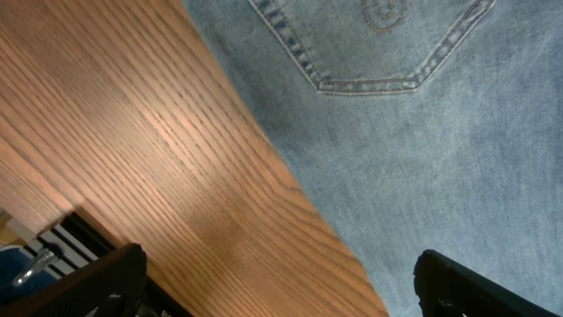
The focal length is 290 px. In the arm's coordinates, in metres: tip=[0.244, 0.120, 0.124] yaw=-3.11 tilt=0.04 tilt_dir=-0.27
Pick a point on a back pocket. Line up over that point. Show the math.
Back pocket: at (368, 47)
Where the gripper would land: (288, 127)
Error right in the image ~ 0.051 m
Error up in the image ~ 0.057 m
Image right, in the arm's axes = (cos(yaw), sin(yaw)) = (cos(-3.11), sin(-3.11)) = (-1.000, -0.032)
Image up, in the arm's axes = (-sin(yaw), cos(yaw)) = (0.032, -1.000)
Move = error right * image right + error up * image up = 0.051 * (-1.000, -0.032) + 0.057 * (0.032, -1.000) = (-0.049, -0.059) m
Goal = tip + move = (0.244, 0.120) + (-0.049, -0.059) = (0.195, 0.061) m
Distance to move = sqrt((-0.049)**2 + (-0.059)**2) = 0.077 m
Already lined up (within 0.02 m)? 0.077 >= 0.02, so no
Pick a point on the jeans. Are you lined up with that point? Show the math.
Jeans: at (399, 91)
Where the gripper would land: (288, 127)
Error right in the image ~ 0.077 m
Error up in the image ~ 0.029 m
Image right, in the arm's axes = (cos(yaw), sin(yaw)) = (cos(-3.11), sin(-3.11)) = (-1.000, -0.032)
Image up, in the arm's axes = (-sin(yaw), cos(yaw)) = (0.032, -1.000)
Move = error right * image right + error up * image up = 0.077 * (-1.000, -0.032) + 0.029 * (0.032, -1.000) = (-0.076, -0.031) m
Goal = tip + move = (0.244, 0.120) + (-0.076, -0.031) = (0.168, 0.089) m
Distance to move = sqrt((-0.076)**2 + (-0.031)**2) = 0.082 m
Lined up (within 0.02 m)? 0.082 >= 0.02, so no
